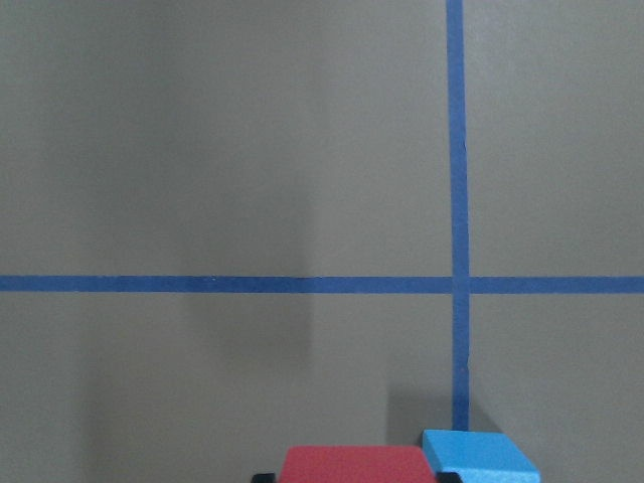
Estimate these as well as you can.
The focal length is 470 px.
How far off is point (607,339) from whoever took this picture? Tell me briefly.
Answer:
Point (607,339) is at a depth of 0.273 m.
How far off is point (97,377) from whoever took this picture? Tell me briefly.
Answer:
Point (97,377) is at a depth of 0.285 m.
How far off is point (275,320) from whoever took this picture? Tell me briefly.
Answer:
Point (275,320) is at a depth of 0.281 m.
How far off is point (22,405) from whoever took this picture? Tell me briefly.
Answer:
Point (22,405) is at a depth of 0.286 m.
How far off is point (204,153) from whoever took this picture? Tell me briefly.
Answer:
Point (204,153) is at a depth of 0.283 m.
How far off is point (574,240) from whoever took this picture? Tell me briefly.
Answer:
Point (574,240) is at a depth of 0.274 m.
